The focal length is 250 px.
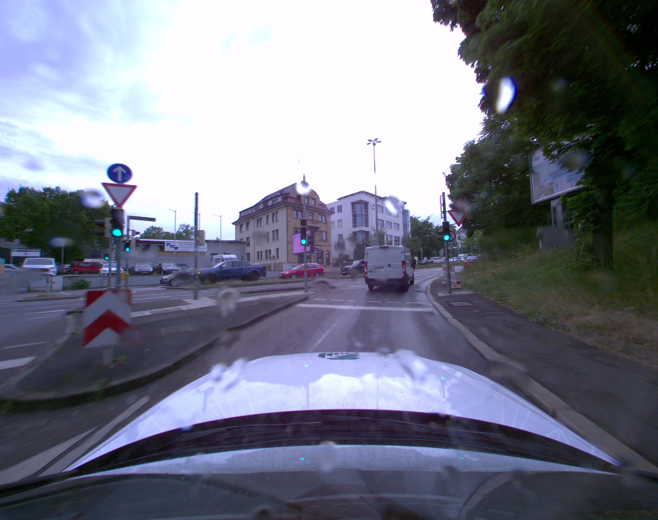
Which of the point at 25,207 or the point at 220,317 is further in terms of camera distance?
the point at 25,207

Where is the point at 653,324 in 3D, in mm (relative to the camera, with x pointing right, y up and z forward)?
(4637, -902, 3481)

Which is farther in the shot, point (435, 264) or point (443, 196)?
point (435, 264)

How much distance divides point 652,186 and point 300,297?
1256 centimetres

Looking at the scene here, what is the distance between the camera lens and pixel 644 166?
8096mm

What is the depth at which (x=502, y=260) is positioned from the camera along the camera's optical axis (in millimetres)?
13812

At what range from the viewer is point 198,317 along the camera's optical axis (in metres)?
6.42

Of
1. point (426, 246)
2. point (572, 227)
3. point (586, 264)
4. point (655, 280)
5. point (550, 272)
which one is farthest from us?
point (426, 246)

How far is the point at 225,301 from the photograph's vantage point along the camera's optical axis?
9.23m

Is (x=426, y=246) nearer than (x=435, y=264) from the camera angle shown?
No

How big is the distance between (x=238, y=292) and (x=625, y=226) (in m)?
14.8

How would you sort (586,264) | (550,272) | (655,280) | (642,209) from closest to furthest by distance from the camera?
(655,280) → (586,264) → (550,272) → (642,209)

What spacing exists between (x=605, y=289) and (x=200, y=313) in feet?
30.3

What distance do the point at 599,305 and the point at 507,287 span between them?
9.76 feet

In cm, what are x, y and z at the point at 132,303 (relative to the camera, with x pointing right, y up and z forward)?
(-282, -61, 366)

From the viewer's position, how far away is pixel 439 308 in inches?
288

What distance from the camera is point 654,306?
13.0 ft

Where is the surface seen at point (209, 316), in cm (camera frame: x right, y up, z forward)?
(-305, -141, 644)

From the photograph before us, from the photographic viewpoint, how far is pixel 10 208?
4615 centimetres

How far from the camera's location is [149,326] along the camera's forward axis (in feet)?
12.2

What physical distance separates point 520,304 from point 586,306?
65.5 inches

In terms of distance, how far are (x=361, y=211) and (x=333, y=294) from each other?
48215 millimetres

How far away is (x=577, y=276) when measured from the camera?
559 centimetres
